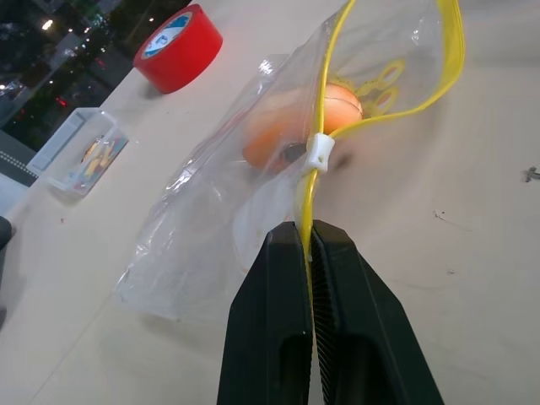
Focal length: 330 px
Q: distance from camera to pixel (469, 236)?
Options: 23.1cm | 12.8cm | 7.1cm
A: 12.8cm
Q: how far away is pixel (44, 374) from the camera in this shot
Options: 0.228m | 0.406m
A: 0.228m
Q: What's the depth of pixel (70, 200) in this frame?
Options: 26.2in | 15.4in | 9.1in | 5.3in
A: 15.4in
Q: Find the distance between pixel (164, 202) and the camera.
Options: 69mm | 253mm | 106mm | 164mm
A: 253mm
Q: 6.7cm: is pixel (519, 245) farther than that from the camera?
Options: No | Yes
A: Yes
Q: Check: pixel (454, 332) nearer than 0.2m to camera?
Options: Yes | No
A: Yes
